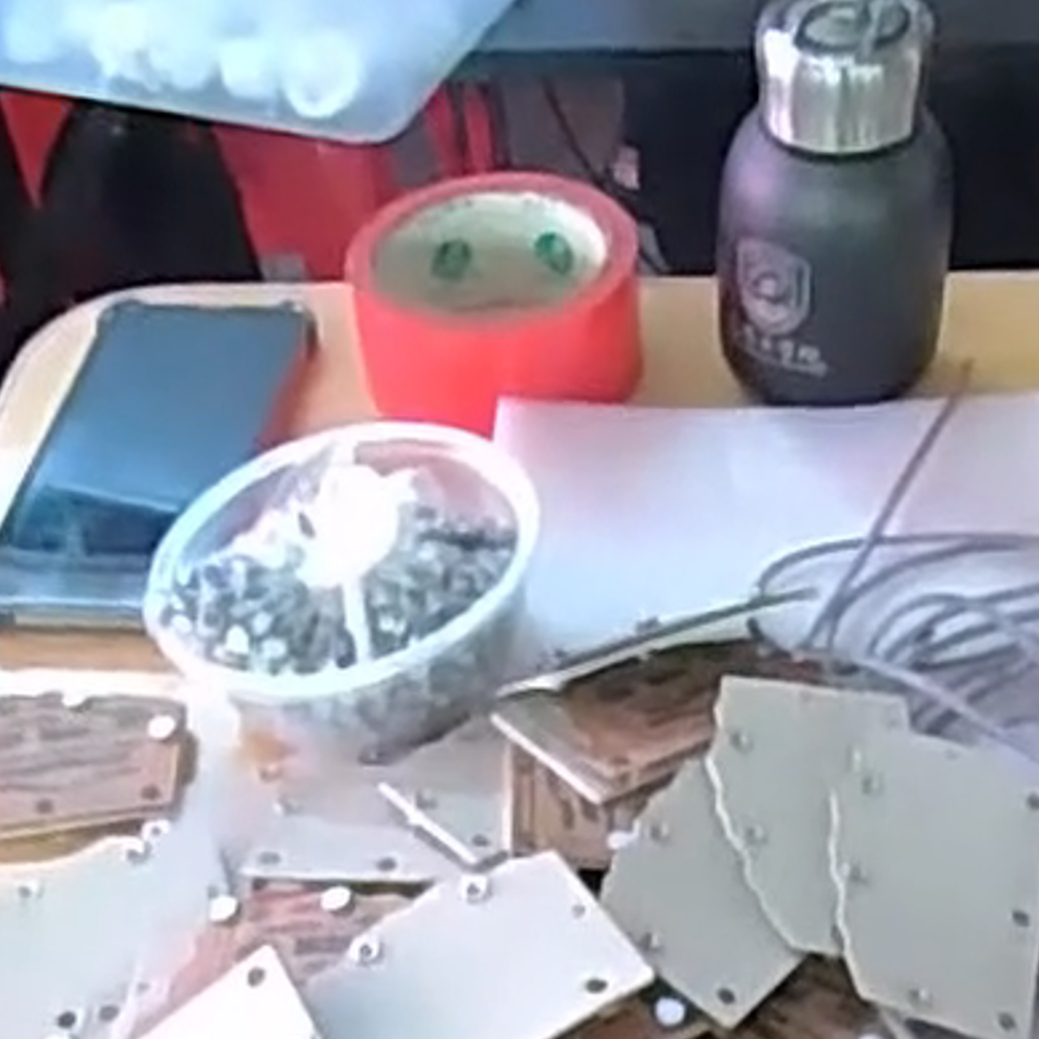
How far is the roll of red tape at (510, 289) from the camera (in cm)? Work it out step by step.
Opposite edges: (349, 301), (639, 301)
Actual size ≈ 10.1 cm
Size in the image = 639 - 349 = 290 px
Focal length ≈ 1890 px
Distance = focal length · actual size / size in the image = 1890 · 10.1 / 290 = 65.8 cm
